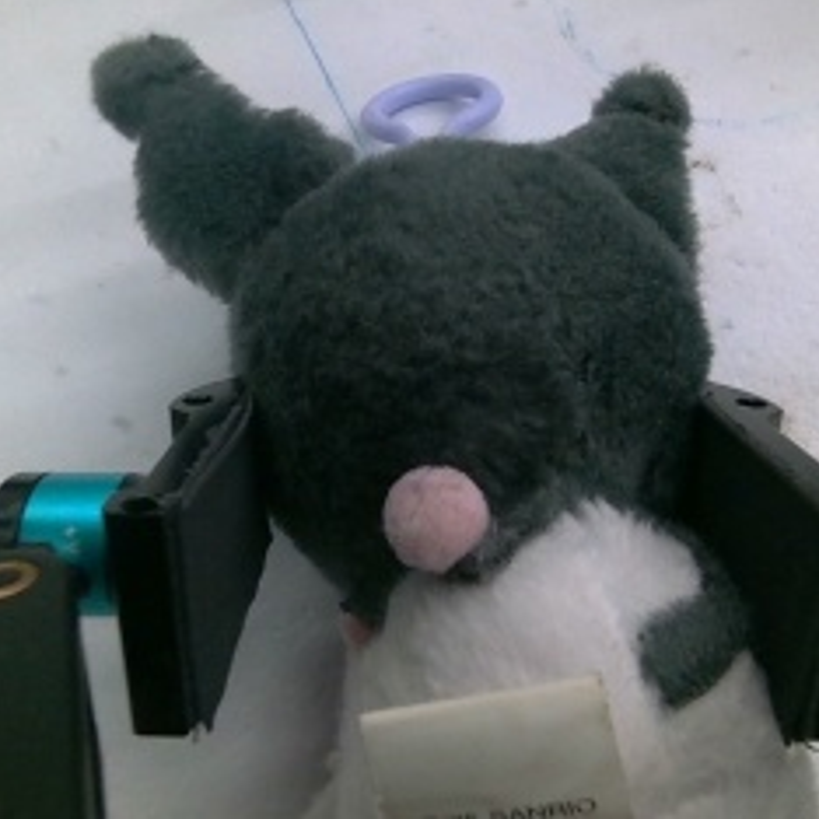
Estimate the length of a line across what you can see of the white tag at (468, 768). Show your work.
True size ≈ 2.0 cm
Opposite edges: (372, 783), (618, 745)
Size in the image = √((618 − 372)² + (783 − 745)²) = 249 px
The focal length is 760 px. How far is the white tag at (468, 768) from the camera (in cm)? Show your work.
Depth = focal length × true size ÷ size in the image = 760 × 2.0 ÷ 249 = 6.1 cm
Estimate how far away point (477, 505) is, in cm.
7.2
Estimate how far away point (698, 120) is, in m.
0.154
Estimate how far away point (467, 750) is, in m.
0.061
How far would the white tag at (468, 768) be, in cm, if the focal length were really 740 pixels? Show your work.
Depth = focal length × true size ÷ size in the image = 740 × 2.0 ÷ 249 = 5.9 cm
